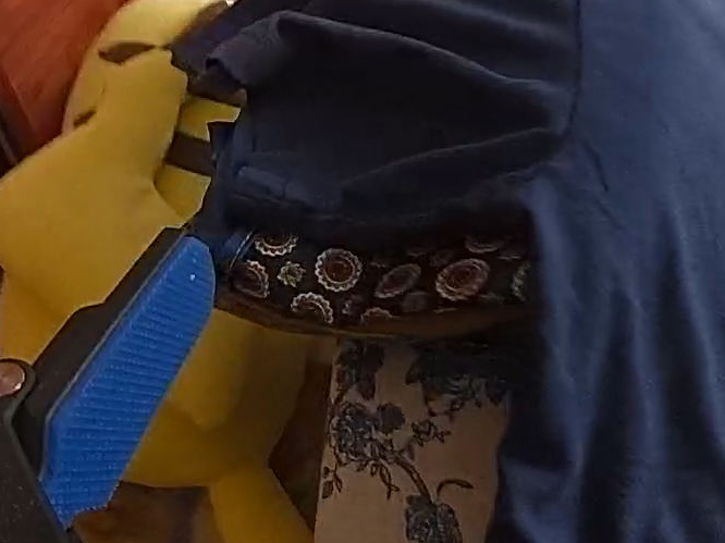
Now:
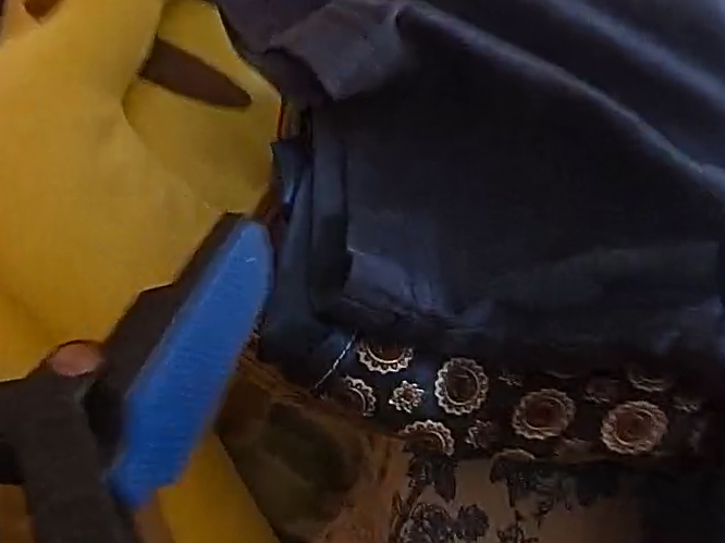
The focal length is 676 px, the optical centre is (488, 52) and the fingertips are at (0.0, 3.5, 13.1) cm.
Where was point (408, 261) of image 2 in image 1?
[287, 173]
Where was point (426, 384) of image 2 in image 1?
[306, 264]
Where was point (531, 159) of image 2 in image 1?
[380, 97]
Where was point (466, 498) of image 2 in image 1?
[384, 397]
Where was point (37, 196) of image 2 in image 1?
[82, 242]
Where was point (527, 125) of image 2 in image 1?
[374, 75]
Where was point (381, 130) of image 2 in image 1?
[280, 101]
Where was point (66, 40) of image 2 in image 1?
[100, 133]
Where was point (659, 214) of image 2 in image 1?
[479, 117]
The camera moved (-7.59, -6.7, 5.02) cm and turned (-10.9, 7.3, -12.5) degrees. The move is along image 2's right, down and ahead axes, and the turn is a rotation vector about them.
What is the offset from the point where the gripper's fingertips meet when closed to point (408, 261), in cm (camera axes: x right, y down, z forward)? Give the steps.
In image 1: (287, 173)
Lens distortion: small
With the camera's turn undone = (287, 173) rotated by (10.9, -7.3, 12.5) degrees = (183, -11)
Disparity in y = -11 − 261 = -272 px
Pixels from centre = -11 − 52 = -63 px
Depth = (focal length × move down − pixels from centre × move ahead) / disparity = (676 × (-6.7) − (-63) × 5.02) / (-272) = (-4529.2 − (-316.26)) / (-272) = -4212.94 / (-272) = 15.5 cm
Right of the camera ≈ -1.9 cm
Down from the camera ≈ 5.0 cm
Offset = (right, down, depth) − fingertips = (-1.9, 5.0, 15.5) − (0.0, 3.5, 13.1) = (-1.9, 1.5, 2.4) cm
Between the fingers? no
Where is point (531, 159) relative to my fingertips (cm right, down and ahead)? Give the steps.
In image 1: (380, 97)
Lens distortion: small
With the camera's turn undone = (380, 97) rotated by (10.9, -7.3, 12.5) degrees = (295, -67)
Disparity in x = 295 − 531 = -236 px
Pixels from centre = 295 − 488 = -193 px
Depth = (focal length × move right − pixels from centre × move ahead) / disparity = (676 × (-7.59) − (-193) × 5.02) / (-236) = (-5130.84 − (-968.86)) / (-236) = -4161.98 / (-236) = 17.6 cm
Right of the camera = (x − centre x) × depth / focal length = (531 − 488) × 17.6 / 676 = 1.1 cm
Down from the camera = (y − centre y) × depth / focal length = (159 − 52) × 17.6 / 676 = 2.8 cm
Offset = (right, down, depth) − fingertips = (1.1, 2.8, 17.6) − (0.0, 3.5, 13.1) = (1.1, -0.7, 4.5) cm
Between the fingers? no
